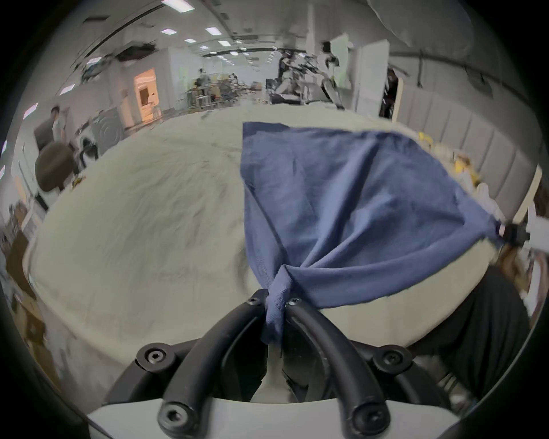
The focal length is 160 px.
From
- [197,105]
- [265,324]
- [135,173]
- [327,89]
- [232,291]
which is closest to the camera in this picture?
[265,324]

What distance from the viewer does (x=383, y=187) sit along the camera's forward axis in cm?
20.7

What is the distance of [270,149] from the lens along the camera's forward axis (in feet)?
0.93

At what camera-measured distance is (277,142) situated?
308mm

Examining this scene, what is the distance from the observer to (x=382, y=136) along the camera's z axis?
1.257ft

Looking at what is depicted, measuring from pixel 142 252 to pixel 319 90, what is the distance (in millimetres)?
3600

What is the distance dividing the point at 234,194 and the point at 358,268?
16.1cm

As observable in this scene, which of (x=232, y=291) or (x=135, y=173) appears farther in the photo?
(x=135, y=173)

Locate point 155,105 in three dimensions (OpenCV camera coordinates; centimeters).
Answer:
(-465.1, -445.5, 413.0)

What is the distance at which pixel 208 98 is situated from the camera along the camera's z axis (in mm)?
4052

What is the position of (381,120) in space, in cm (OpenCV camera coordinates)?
(72.8, -68.4, 81.7)

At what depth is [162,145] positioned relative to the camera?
0.36 meters

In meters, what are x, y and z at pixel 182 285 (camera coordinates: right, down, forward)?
(-0.078, 0.055, 0.117)

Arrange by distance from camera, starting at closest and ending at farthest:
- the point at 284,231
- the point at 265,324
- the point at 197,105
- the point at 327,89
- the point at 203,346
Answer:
the point at 203,346, the point at 265,324, the point at 284,231, the point at 327,89, the point at 197,105

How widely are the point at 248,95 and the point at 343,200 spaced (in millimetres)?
6761

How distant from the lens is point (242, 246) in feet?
0.48

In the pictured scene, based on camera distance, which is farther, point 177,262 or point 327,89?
point 327,89

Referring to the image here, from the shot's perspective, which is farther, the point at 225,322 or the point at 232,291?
the point at 232,291

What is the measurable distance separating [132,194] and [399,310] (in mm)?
388

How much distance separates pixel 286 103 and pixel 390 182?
392.5 cm

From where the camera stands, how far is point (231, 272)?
0.13 m

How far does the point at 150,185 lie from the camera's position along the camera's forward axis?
0.728ft

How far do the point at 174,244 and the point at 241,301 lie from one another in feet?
0.30
